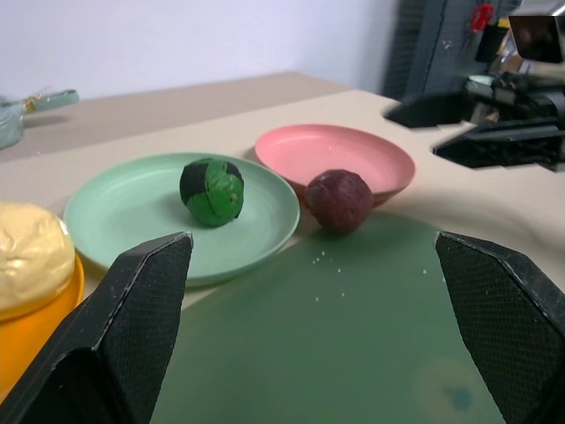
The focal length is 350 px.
[request] Quick one: depth of point (118, 158) (centimeters)?
[reply] 41.0
[request] Quick one: depth of point (523, 120) (centimeters)?
[reply] 25.1
[request] Quick one: depth of point (94, 99) (centimeters)?
[reply] 58.3
[request] Quick one: depth of point (124, 231) (centimeters)?
[reply] 28.4
